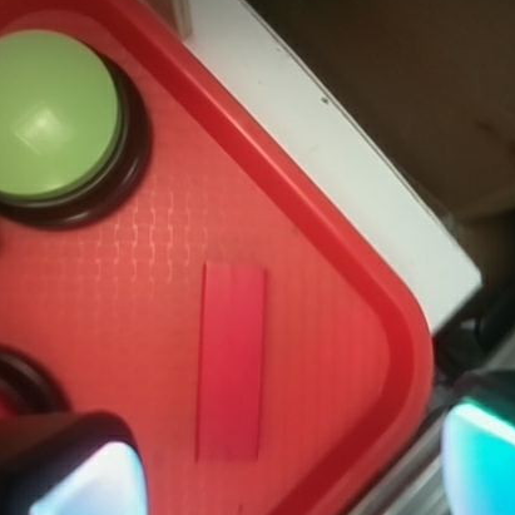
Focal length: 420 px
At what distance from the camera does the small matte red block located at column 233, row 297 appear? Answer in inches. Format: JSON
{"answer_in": 8.1}
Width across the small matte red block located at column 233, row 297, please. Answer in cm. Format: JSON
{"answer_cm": 3.0}
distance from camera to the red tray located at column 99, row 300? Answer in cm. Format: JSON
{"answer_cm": 20.1}
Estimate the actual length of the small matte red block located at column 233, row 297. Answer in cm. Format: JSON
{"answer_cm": 9.8}
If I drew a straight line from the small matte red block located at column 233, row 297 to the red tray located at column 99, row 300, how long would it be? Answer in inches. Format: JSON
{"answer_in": 2.6}
